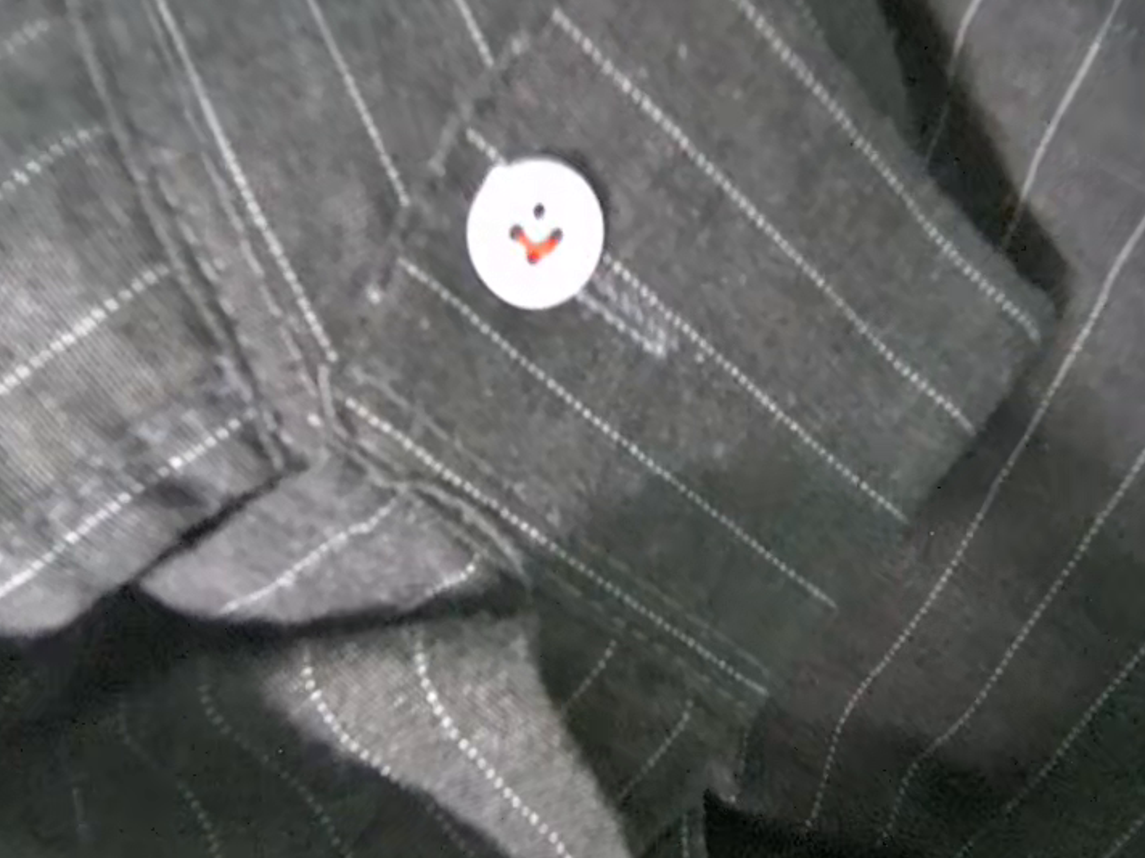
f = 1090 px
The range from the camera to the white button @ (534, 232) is nine centimetres.
